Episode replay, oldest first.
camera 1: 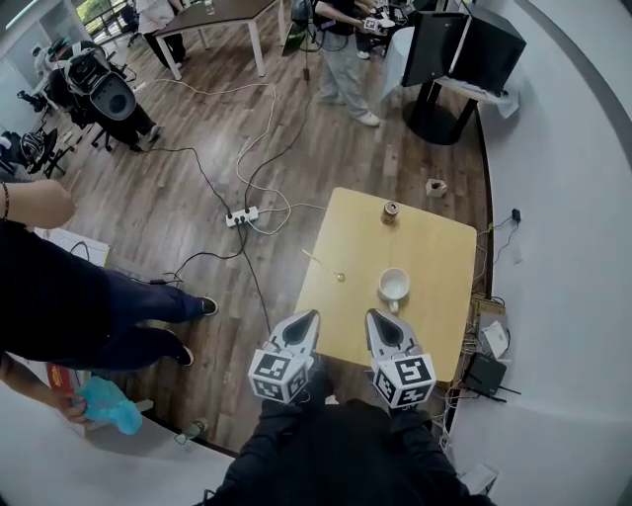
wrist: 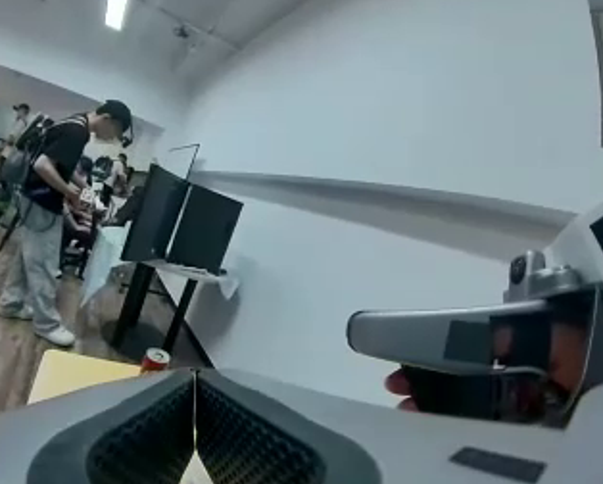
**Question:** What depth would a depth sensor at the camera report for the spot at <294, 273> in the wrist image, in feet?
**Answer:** 5.6 ft

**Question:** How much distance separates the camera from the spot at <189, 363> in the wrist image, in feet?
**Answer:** 6.4 ft

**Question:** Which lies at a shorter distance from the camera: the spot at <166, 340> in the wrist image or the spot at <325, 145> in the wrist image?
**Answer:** The spot at <325, 145> in the wrist image

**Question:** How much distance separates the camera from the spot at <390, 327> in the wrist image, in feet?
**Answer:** 0.6 ft

